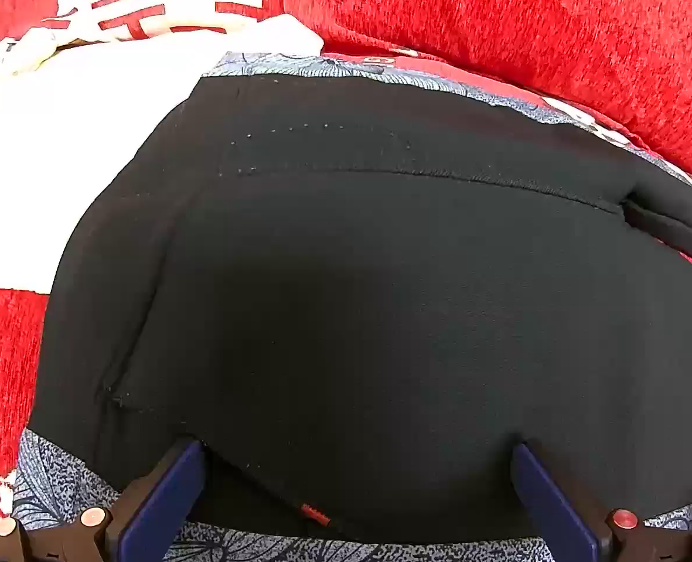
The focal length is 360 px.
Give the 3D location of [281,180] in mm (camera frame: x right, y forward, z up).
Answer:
(-27, 149, 44)

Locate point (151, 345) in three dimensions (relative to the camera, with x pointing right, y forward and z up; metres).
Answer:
(-0.068, 0.112, -0.020)

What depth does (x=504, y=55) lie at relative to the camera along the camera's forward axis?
31.2 centimetres

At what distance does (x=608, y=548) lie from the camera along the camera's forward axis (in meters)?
0.045

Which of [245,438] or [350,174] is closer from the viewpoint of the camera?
[245,438]

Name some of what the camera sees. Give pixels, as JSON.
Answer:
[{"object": "white cloth", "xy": [33, 142]}]

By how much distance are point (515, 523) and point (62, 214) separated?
236mm

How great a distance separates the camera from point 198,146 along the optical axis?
16.6 centimetres

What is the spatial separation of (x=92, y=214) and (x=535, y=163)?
22.2 cm

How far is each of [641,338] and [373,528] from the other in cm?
14.5

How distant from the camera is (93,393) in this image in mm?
102

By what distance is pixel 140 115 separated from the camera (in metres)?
0.191

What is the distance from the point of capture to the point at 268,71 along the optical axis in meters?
0.235

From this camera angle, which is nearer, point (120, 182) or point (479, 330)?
point (479, 330)

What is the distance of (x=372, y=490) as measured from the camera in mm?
95

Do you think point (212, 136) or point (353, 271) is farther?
point (212, 136)

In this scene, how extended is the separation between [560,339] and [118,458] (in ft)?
0.554

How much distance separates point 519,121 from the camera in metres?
0.204
